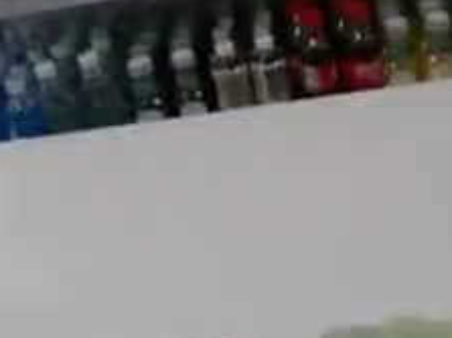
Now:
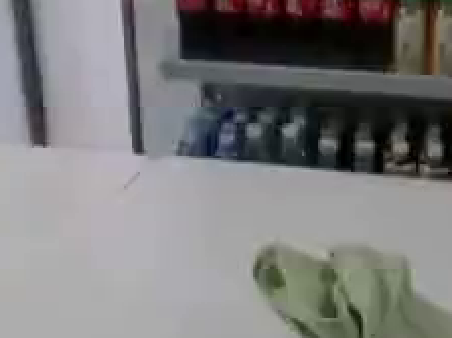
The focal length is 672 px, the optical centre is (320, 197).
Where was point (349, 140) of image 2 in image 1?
[165, 53]
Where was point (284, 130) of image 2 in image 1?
[83, 60]
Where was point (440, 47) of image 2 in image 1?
out of view
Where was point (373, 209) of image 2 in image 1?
[61, 199]
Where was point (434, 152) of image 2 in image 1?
[265, 45]
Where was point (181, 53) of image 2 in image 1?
out of view
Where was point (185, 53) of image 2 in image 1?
out of view
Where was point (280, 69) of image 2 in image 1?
out of view
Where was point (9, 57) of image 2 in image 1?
out of view
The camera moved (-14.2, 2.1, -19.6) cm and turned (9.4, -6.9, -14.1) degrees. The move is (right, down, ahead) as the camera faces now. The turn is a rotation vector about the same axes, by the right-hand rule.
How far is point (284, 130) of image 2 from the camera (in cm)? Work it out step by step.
Match in image 1: (83, 60)
Lens distortion: small
Corrected for the turn = (83, 60) rotated by (-9.4, 6.9, 14.1) degrees = (199, 133)
Disparity in x = 199 - 284 = -85 px
Pixels from centre = 199 - 320 = -121 px
Depth = (focal length · move right - pixels from centre · move ahead) / disparity = (672 · (-14.2) - (-121) · (-19.6)) / (-85) = (-9542.4 - 2371.6) / (-85) = -11914 / (-85) = 140.2 cm
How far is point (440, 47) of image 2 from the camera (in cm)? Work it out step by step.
Match in image 1: out of view, so can't triangulate
Depth ≈ 127.3 cm
